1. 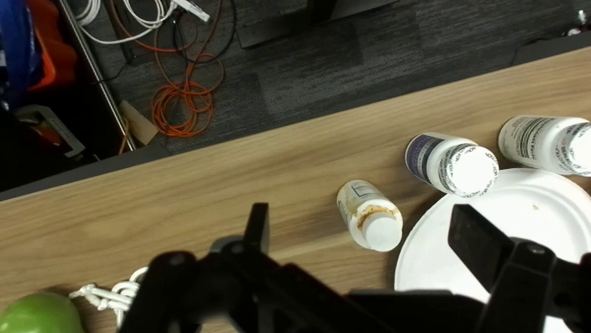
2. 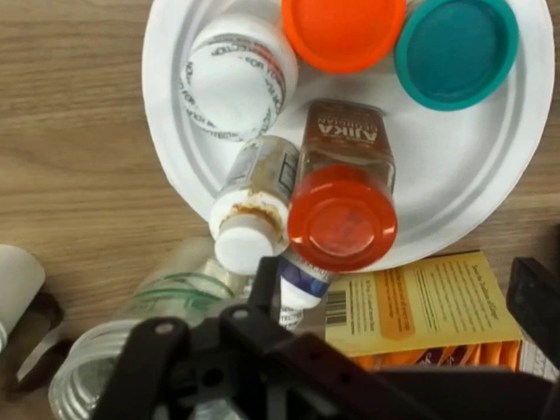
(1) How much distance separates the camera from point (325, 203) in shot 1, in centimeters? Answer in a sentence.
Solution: The camera is 34.2 cm from point (325, 203) in shot 1.
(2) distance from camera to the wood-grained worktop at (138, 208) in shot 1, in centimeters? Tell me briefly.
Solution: About 34.1 cm.
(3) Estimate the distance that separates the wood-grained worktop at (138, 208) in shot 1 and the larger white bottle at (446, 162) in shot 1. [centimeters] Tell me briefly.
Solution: 28.8 cm
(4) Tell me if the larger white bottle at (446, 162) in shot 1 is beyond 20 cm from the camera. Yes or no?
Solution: yes
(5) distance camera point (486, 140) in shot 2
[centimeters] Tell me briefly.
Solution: Roughly 24.0 cm.
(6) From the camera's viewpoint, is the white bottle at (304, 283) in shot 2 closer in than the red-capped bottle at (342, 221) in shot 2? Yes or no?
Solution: no
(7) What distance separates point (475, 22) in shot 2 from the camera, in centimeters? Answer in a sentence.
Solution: The depth is 16.9 cm.
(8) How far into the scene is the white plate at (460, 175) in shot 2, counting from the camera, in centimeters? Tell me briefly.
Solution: Approximately 25.6 cm.
